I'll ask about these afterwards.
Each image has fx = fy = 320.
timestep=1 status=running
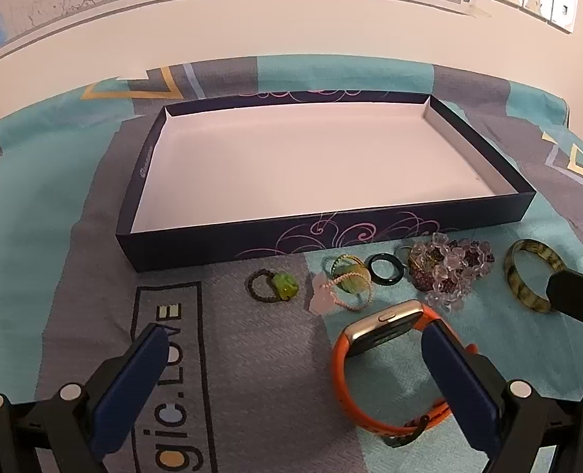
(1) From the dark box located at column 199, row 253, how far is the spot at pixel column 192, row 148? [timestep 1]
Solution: 0.137 metres.
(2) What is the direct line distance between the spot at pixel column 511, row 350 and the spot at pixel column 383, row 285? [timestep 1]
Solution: 0.089 metres.
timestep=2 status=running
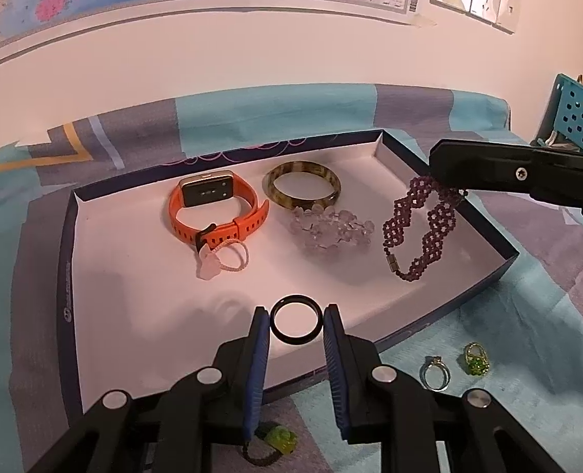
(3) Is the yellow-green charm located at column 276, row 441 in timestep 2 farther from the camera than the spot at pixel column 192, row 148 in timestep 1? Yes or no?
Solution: No.
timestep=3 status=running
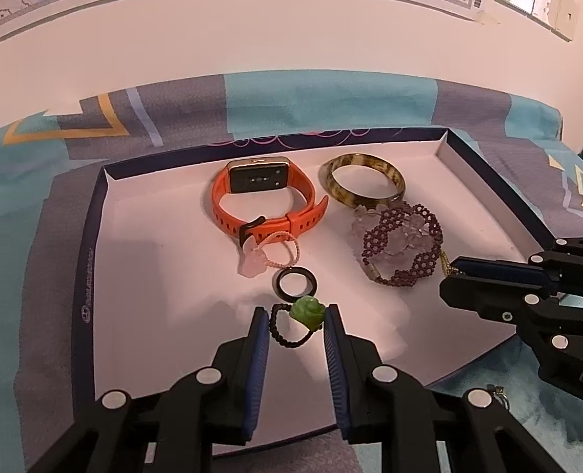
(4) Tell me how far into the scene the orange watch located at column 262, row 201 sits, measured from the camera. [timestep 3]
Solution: 0.212 metres.
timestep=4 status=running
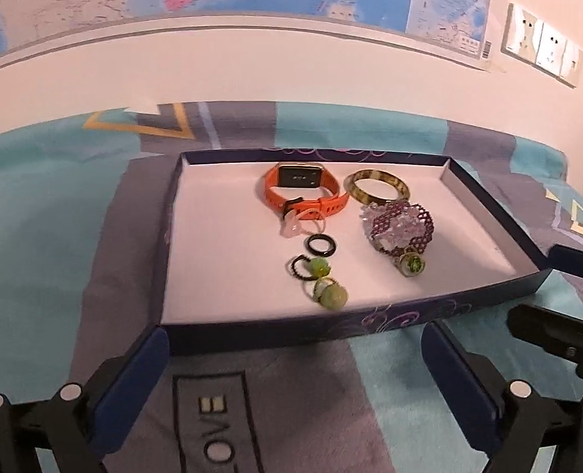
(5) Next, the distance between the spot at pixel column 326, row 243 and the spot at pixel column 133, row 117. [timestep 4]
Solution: 0.274 metres.
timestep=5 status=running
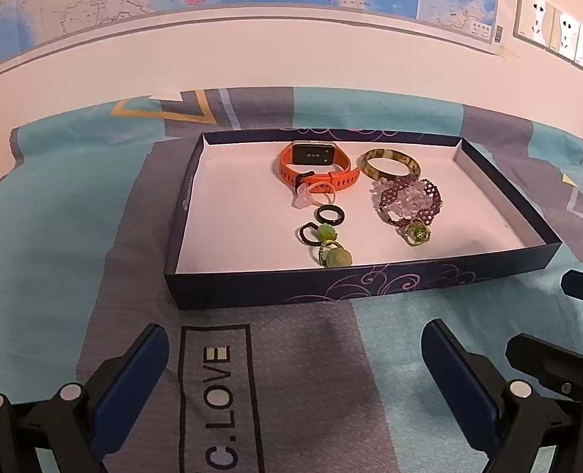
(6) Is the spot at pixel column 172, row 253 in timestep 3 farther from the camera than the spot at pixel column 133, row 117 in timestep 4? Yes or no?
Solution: No.
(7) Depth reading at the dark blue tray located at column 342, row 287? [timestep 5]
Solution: 0.180 metres.
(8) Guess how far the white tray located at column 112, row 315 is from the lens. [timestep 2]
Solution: 0.166 metres.
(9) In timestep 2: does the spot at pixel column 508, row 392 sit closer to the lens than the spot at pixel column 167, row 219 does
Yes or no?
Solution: Yes.
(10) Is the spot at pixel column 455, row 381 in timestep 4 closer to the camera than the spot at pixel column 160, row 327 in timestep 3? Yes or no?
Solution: Yes.
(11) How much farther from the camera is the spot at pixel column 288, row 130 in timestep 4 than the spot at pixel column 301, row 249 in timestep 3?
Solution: 0.182 metres.
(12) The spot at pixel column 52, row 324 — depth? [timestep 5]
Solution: 0.158 metres.
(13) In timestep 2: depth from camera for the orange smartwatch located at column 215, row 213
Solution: 0.237 metres.
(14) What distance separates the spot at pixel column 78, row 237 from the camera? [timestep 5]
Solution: 0.219 metres.
